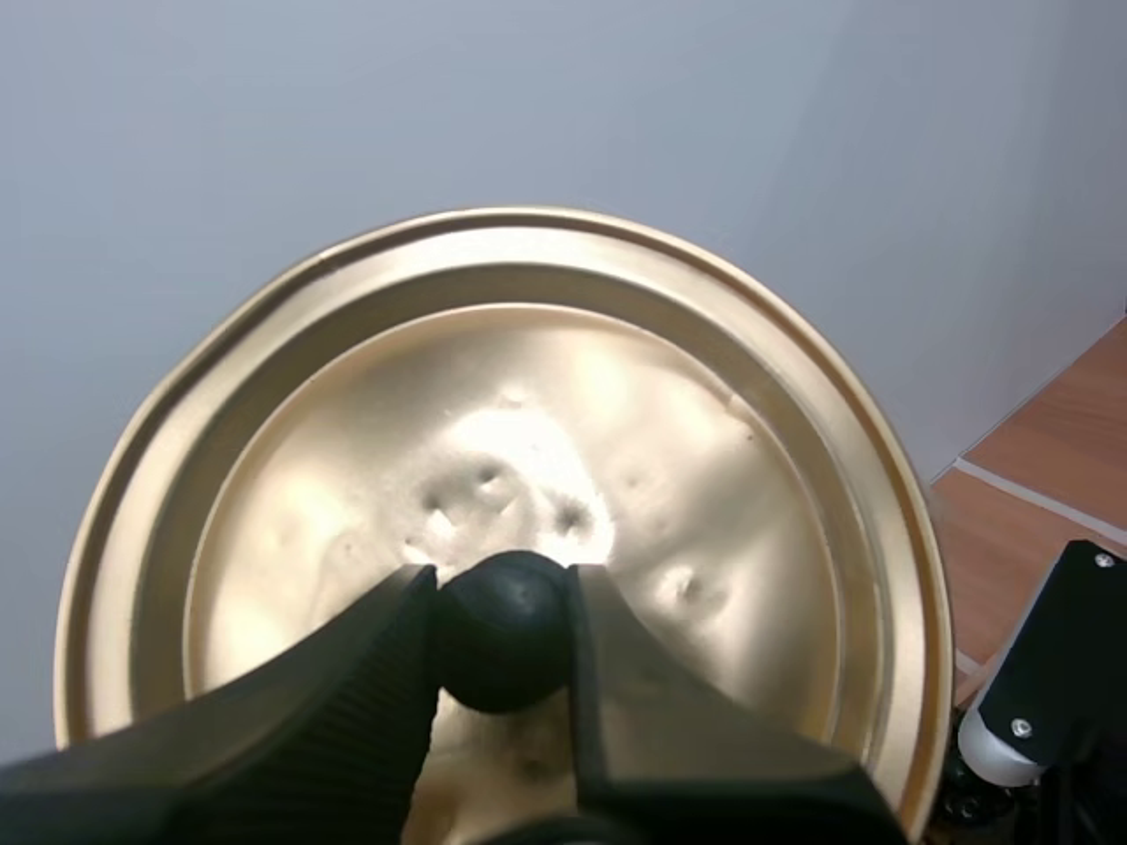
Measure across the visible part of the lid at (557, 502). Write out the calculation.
Real size ≈ 16.3 cm
Edges: (112, 454), (934, 543)
Size in pixels = √((934 - 112)² + (543 - 454)²) = 827 px
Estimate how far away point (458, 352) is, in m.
0.153
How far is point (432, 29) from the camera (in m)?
0.297
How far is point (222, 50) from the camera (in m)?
0.263
